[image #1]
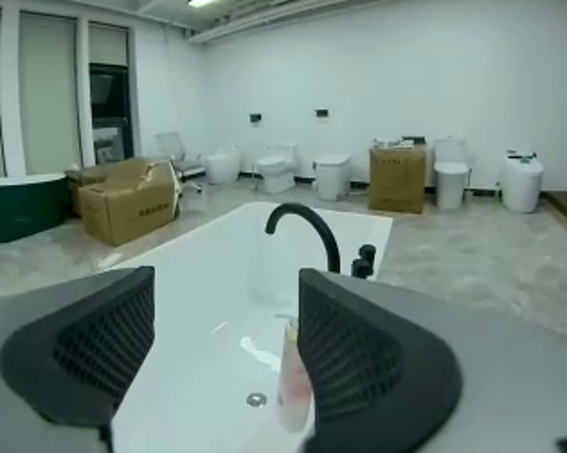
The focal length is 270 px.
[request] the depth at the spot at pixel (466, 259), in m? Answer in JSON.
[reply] {"estimate_m": 1.93}
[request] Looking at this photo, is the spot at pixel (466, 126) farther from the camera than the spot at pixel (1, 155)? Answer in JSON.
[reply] {"estimate": true}
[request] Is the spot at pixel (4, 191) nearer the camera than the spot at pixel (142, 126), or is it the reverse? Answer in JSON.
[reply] {"estimate": "spot at pixel (4, 191)"}
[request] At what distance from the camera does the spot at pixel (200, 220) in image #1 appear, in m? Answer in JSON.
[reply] {"estimate_m": 2.82}
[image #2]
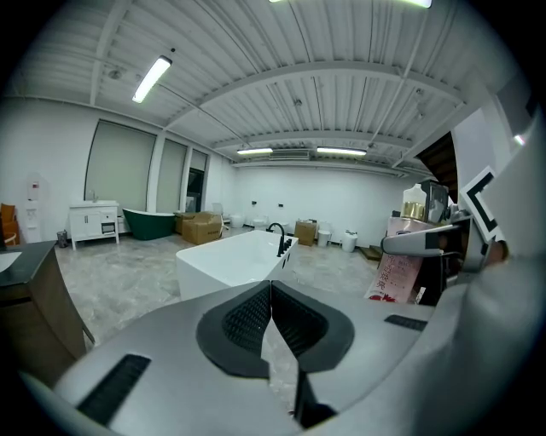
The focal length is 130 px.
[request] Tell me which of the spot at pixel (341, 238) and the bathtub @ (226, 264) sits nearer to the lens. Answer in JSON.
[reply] {"estimate": "bathtub @ (226, 264)"}
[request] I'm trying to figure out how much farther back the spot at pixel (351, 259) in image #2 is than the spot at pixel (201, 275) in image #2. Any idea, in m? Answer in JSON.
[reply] {"estimate_m": 2.06}
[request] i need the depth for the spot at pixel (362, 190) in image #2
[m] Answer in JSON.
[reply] {"estimate_m": 3.61}
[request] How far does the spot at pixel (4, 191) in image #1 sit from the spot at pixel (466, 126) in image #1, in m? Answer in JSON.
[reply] {"estimate_m": 5.01}
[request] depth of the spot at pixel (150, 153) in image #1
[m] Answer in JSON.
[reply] {"estimate_m": 3.71}
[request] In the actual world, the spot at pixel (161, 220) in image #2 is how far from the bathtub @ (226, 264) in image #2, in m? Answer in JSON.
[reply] {"estimate_m": 2.30}
